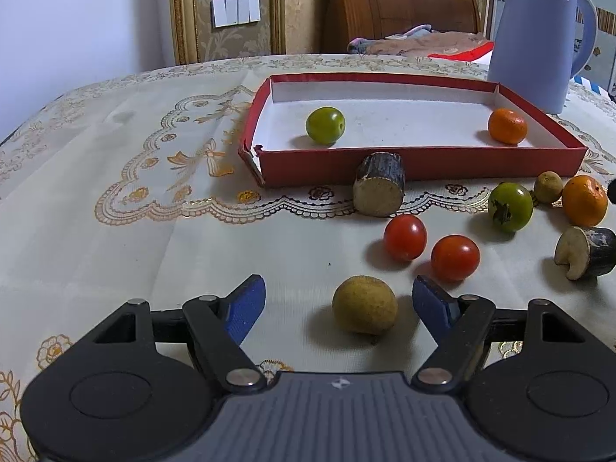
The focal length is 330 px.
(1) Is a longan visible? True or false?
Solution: True.
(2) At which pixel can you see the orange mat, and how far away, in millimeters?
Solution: Not visible.
